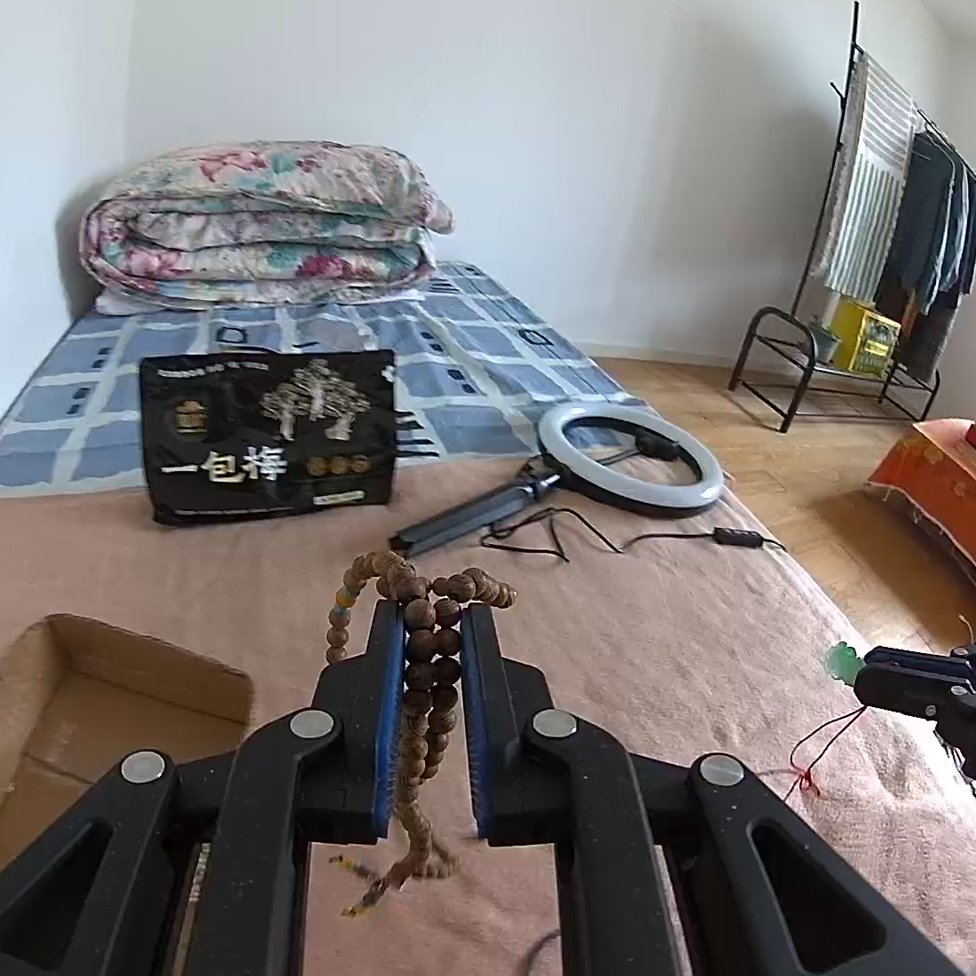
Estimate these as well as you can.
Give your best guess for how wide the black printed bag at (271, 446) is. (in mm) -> about 152mm
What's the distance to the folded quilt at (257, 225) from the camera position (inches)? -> about 36.9in
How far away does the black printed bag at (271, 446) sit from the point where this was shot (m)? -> about 0.478m
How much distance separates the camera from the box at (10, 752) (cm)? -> about 24.3cm
